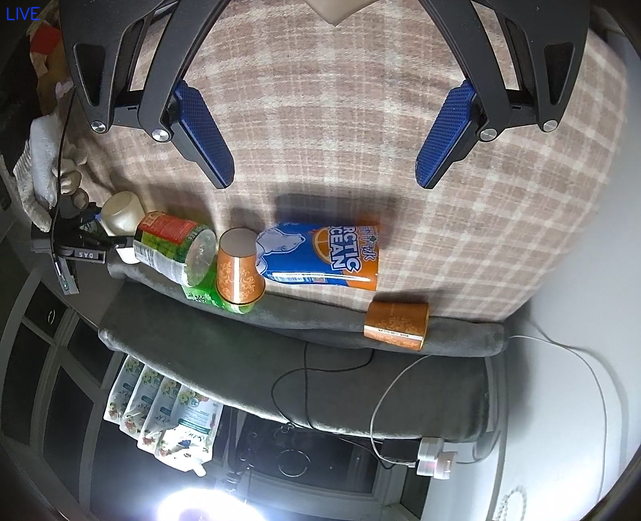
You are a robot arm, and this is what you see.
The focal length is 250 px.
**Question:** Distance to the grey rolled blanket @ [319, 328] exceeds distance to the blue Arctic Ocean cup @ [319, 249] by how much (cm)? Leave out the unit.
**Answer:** 15.2

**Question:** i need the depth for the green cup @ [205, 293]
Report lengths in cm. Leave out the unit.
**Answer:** 34.2

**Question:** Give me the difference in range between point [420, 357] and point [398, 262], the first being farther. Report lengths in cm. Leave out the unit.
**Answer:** 9.4

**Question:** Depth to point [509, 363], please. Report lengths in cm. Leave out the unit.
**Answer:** 34.0

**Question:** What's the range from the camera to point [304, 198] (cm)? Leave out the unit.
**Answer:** 24.5

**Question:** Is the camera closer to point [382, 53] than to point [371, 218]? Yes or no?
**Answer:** yes

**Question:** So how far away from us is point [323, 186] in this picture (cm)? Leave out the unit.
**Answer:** 22.9

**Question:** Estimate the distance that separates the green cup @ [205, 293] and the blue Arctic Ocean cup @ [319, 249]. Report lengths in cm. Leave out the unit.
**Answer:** 22.1

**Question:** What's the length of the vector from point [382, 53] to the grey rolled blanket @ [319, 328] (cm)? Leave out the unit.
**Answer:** 36.2

